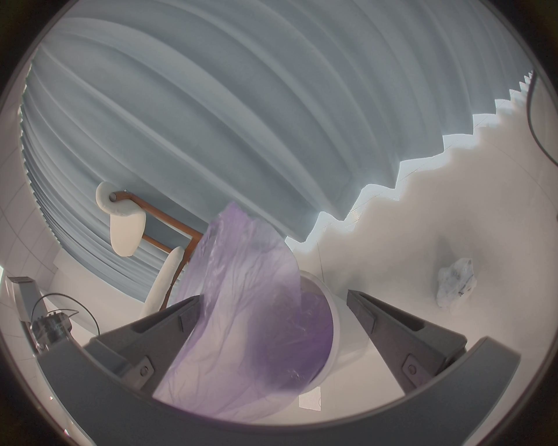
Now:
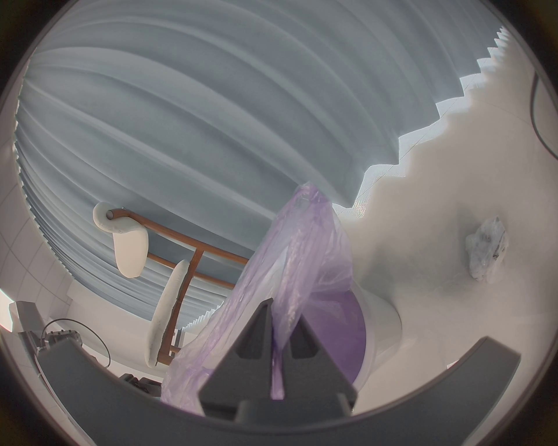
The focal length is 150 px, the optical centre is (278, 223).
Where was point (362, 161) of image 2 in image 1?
[361, 178]
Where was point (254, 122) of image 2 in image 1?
[265, 129]
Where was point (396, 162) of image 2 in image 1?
[392, 185]
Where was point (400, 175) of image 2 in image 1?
[394, 198]
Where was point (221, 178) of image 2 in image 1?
[225, 175]
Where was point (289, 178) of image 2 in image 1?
[290, 183]
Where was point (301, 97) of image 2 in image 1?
[314, 110]
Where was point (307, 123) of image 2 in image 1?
[315, 137]
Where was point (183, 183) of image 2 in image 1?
[187, 173]
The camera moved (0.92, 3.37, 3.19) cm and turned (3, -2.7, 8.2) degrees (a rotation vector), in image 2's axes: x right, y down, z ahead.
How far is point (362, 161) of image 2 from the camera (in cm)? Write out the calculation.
Match in image 1: (361, 178)
Lens distortion: too large to triangulate
Depth: about 45.0 cm
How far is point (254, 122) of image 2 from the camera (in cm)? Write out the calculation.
Match in image 1: (265, 129)
Lens distortion: too large to triangulate
Depth: about 31.9 cm
